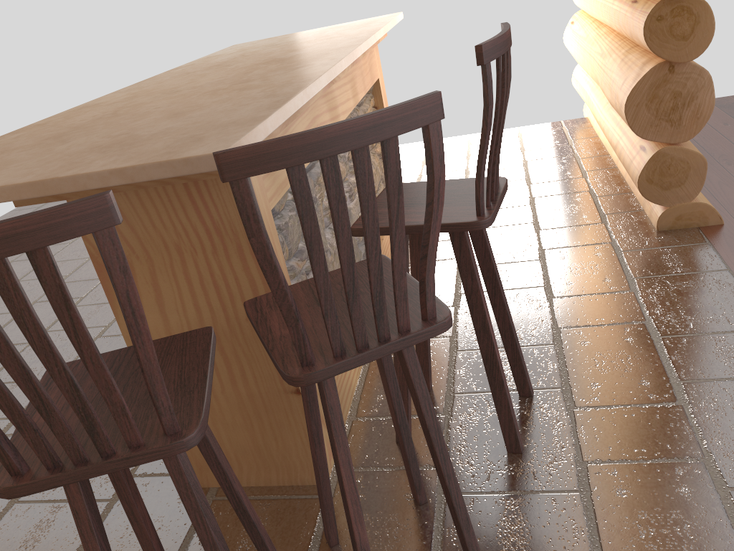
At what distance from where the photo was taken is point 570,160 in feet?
15.5

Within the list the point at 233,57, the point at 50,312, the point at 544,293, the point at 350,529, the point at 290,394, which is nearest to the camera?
the point at 350,529

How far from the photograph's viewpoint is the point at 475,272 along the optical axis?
1.92 metres

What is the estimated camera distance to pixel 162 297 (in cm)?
193

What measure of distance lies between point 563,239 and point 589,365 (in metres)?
1.21

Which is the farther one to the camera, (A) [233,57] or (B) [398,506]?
(A) [233,57]

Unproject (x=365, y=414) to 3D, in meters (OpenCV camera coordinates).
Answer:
(0.00, 0.54, 2.48)

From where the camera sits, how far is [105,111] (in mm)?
2328

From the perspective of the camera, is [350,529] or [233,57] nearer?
[350,529]

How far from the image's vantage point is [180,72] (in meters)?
3.20

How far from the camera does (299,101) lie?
1.82 metres

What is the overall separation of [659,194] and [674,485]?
1.88 m

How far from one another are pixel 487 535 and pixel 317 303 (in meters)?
0.91

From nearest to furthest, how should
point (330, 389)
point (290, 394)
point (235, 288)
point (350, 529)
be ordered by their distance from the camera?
point (330, 389) → point (350, 529) → point (235, 288) → point (290, 394)

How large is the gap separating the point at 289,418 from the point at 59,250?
154 inches

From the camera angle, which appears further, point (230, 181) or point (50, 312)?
point (50, 312)

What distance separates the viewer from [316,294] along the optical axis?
1549mm

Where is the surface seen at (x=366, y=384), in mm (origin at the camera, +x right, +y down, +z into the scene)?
(-1, 457, 2656)

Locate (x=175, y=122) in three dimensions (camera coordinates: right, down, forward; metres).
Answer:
(-0.54, -0.43, 1.78)

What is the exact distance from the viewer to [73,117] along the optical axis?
93.0 inches

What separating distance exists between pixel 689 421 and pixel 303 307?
1.43m

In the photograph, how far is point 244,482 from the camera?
224 cm

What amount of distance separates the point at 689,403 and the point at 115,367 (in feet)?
6.09
